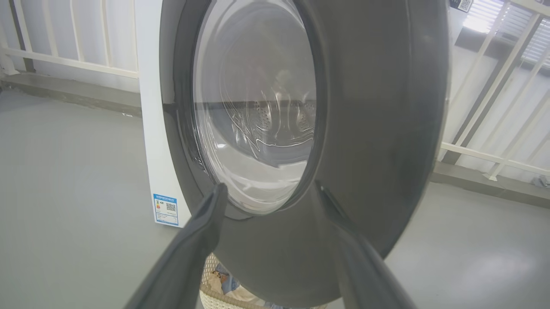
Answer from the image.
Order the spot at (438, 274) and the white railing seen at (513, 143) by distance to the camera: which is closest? The spot at (438, 274).
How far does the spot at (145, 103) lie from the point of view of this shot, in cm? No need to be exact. 46 centimeters.
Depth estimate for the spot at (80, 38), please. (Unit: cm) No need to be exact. 123 centimeters.
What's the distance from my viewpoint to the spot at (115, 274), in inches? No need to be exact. 20 inches.
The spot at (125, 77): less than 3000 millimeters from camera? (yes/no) Yes.
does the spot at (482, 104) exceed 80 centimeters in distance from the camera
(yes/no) Yes.
